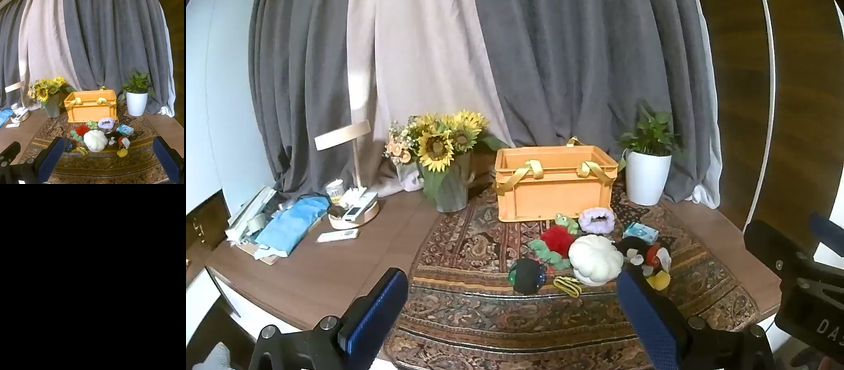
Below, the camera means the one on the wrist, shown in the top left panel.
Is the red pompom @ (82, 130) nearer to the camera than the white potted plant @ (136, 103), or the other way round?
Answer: the red pompom
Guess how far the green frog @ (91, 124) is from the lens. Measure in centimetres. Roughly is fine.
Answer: 56 centimetres
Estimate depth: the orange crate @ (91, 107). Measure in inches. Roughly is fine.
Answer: 23 inches
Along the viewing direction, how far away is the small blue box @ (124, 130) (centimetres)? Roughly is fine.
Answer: 51 centimetres
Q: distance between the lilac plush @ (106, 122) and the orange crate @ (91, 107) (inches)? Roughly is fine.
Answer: 4 inches
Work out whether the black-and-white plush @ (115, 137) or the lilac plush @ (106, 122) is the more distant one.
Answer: the lilac plush
